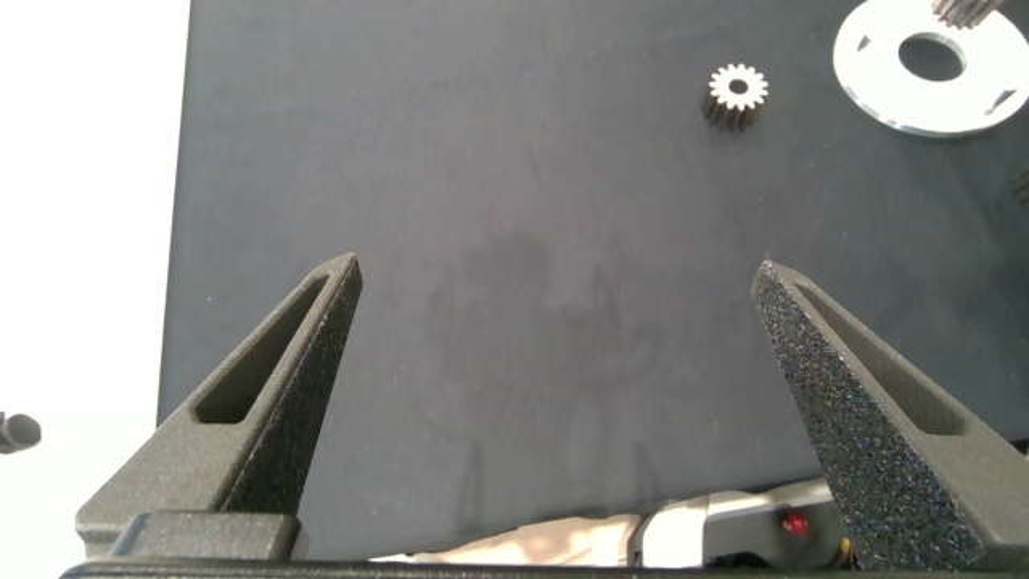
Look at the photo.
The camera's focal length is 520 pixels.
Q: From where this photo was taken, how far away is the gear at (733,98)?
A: 38.6 cm
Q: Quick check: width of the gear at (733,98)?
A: 4.0 cm
